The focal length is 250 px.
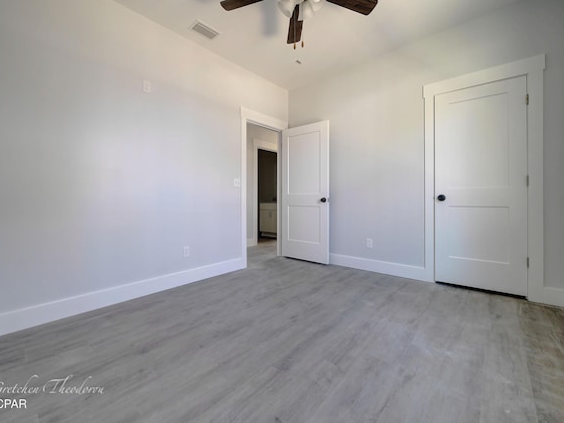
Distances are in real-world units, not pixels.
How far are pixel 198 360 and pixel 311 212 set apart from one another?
8.76 feet

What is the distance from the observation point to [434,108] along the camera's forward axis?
2789 millimetres

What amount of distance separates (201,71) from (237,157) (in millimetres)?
1082

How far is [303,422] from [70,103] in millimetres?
2707

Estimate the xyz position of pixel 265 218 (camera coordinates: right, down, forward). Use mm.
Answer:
(-457, 201, 6613)

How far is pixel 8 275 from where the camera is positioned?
1.71m

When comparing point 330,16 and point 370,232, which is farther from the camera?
point 370,232

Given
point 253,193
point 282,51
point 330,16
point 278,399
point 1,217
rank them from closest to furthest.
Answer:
point 278,399
point 1,217
point 330,16
point 282,51
point 253,193

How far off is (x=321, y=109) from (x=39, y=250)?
363 cm

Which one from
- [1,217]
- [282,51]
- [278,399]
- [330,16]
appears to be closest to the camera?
[278,399]

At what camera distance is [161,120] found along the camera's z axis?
2547 mm

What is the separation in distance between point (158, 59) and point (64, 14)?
76cm

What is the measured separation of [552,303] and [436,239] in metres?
0.99

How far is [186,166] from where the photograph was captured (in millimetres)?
2780

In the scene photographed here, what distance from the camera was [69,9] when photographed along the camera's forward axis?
195cm

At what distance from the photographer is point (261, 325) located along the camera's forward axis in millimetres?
1839

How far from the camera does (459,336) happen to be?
1.72 meters

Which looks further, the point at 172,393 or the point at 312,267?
the point at 312,267

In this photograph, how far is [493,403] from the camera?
115cm

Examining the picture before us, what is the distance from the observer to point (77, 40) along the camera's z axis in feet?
6.56

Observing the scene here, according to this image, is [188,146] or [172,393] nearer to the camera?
[172,393]

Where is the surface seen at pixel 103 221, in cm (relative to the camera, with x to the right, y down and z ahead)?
(-160, 9, 216)

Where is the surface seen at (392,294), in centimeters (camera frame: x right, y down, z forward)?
(109, 82, 248)
